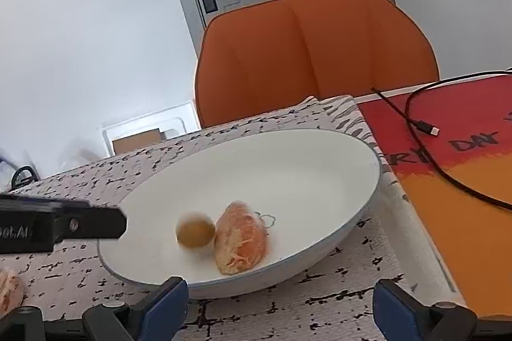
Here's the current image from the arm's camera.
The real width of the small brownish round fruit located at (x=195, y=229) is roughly 1 in.
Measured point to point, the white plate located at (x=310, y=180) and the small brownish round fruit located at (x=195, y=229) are 4 in apart.
